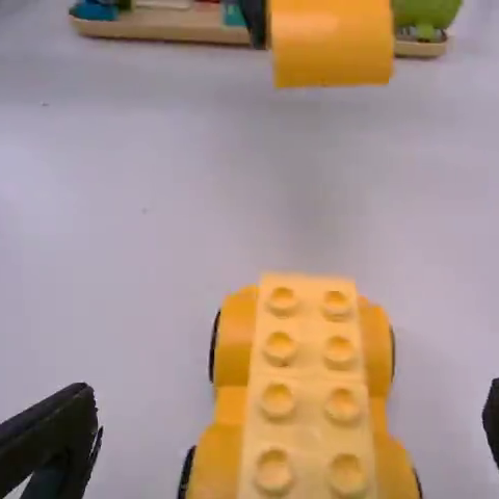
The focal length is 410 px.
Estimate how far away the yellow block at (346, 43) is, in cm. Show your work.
Physical size ≈ 3.3 cm
Opposite edges: (271, 43), (393, 43)
Size in pixels = 393 - 271 = 122 px
Depth = focal length * physical size / size in pixels = 410 * 3.3 / 122 = 11.1 cm
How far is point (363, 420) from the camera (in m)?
0.104
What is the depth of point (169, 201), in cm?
22.2
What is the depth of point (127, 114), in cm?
28.7
